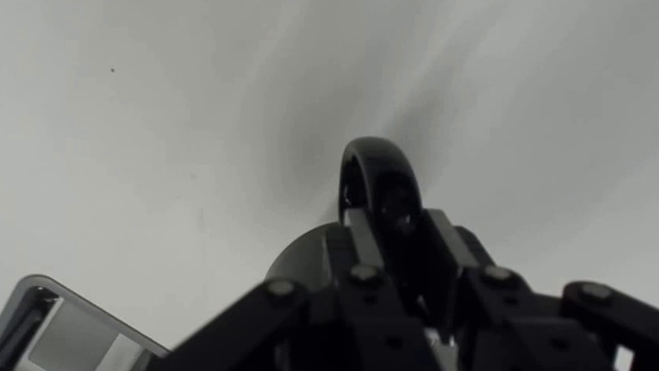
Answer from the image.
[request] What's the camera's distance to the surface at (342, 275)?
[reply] The estimated depth of the surface at (342, 275) from the camera is 5.3 in.
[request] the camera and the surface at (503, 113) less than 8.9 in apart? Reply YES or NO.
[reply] NO
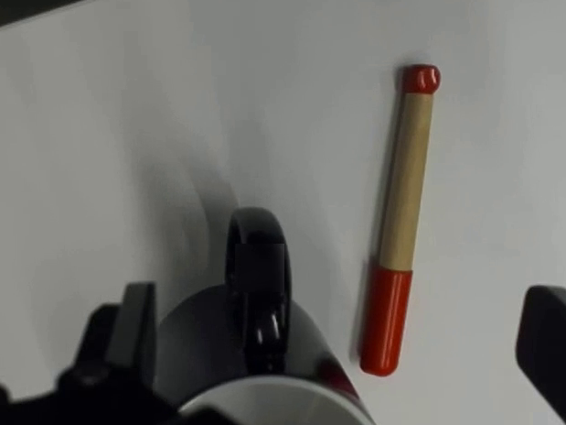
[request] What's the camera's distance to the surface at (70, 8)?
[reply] The estimated depth of the surface at (70, 8) from the camera is 11.3 in.
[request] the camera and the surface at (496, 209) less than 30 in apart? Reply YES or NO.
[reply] YES
